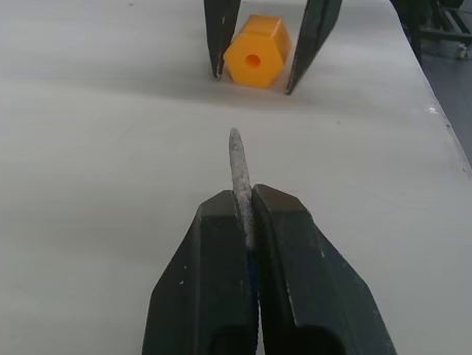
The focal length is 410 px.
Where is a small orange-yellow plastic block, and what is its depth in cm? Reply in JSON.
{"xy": [255, 58], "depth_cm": 21.2}
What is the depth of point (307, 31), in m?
0.195
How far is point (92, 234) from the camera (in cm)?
13.3
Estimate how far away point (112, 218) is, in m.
0.139
